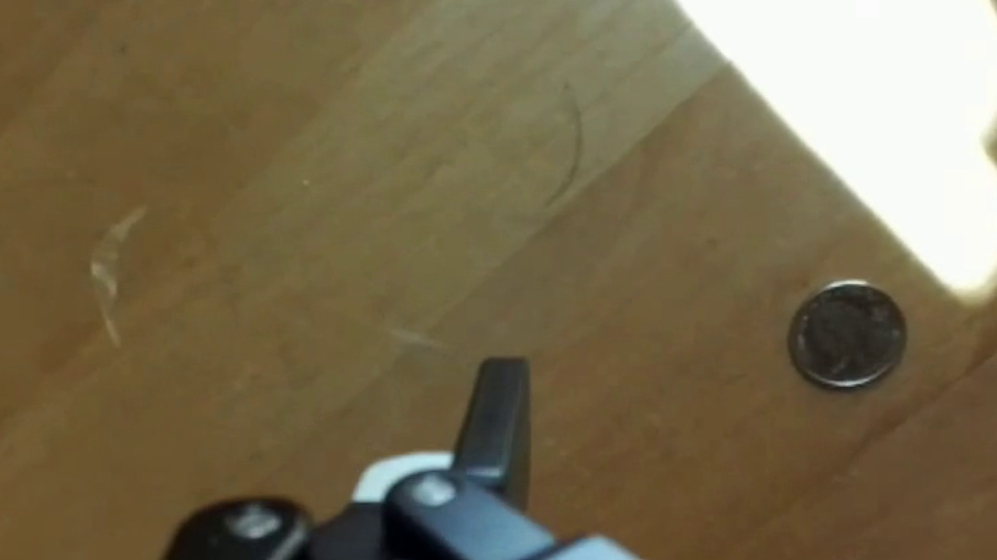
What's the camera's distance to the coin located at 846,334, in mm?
210 mm.
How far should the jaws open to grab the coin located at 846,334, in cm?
2.5 cm.
